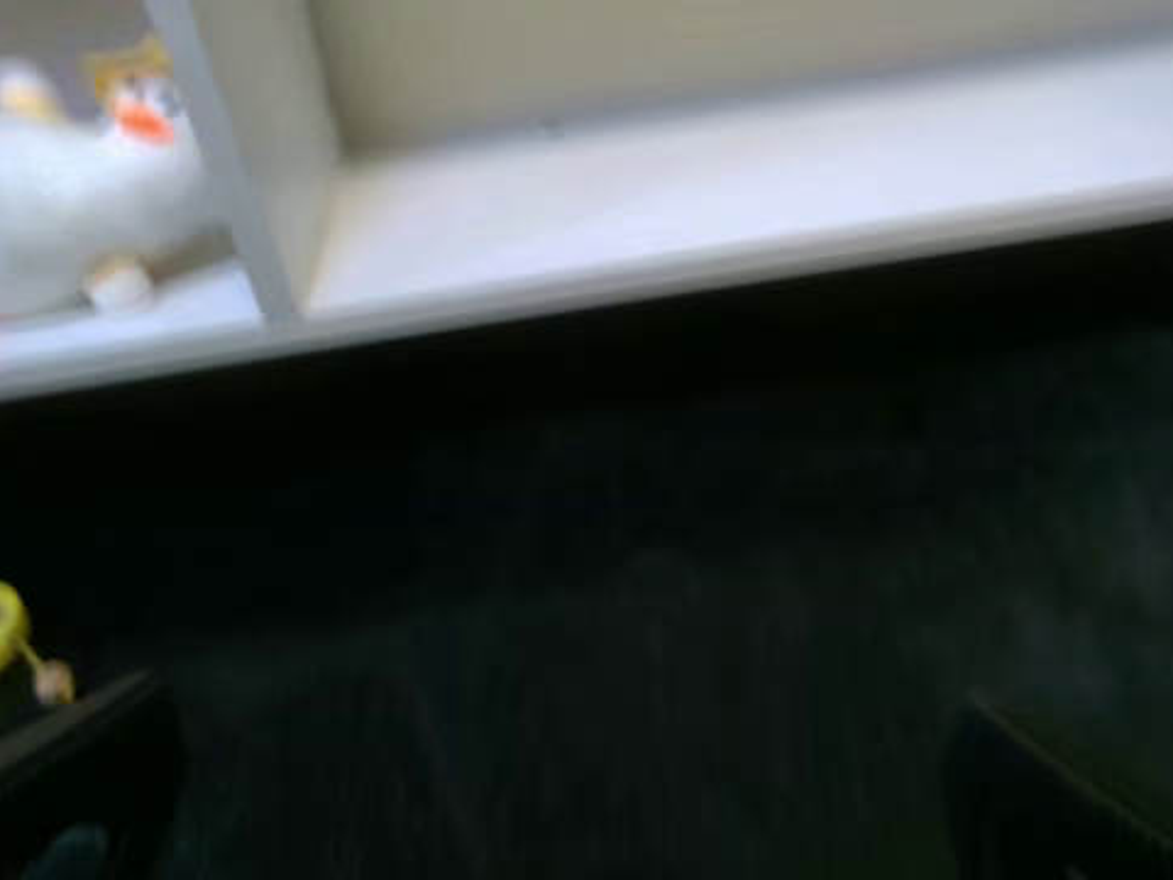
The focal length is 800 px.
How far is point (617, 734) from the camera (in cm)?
23.0
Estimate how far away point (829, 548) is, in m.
0.272
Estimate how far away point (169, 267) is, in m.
0.317
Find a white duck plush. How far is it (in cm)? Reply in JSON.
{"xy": [40, 199], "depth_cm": 27.2}
